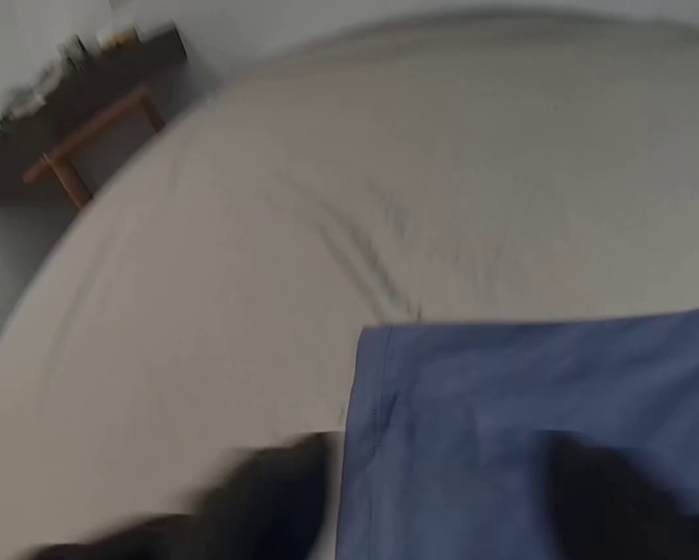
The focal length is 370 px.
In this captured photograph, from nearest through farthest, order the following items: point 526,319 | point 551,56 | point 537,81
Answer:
1. point 526,319
2. point 537,81
3. point 551,56

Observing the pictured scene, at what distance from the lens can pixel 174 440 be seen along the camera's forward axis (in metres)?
0.217

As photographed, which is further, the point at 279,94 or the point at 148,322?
the point at 279,94

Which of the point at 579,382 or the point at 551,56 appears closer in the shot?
the point at 579,382

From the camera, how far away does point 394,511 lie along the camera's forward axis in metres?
0.146

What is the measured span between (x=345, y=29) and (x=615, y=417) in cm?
118.3

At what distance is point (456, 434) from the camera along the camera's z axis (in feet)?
0.526

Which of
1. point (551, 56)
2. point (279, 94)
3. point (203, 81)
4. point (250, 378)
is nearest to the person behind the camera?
point (250, 378)

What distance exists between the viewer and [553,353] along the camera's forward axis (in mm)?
167

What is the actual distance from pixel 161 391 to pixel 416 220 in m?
0.234

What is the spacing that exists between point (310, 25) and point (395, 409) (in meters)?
1.179

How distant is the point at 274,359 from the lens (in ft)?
0.775

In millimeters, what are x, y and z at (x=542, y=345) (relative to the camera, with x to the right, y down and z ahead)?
(99, 35, 173)

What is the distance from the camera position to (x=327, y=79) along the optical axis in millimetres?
654

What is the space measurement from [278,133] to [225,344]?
1.172 feet

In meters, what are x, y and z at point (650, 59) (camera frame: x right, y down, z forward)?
(0.514, -0.411, 0.430)

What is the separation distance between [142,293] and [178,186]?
213 millimetres

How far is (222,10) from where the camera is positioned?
98.6 centimetres

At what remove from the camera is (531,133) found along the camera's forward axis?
1.095 ft

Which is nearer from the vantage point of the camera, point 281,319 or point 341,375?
point 341,375

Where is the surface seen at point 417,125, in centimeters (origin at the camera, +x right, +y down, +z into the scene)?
(7.4, -18.2, 40.7)

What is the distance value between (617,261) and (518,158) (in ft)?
0.496

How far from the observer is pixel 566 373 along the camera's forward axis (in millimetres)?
157
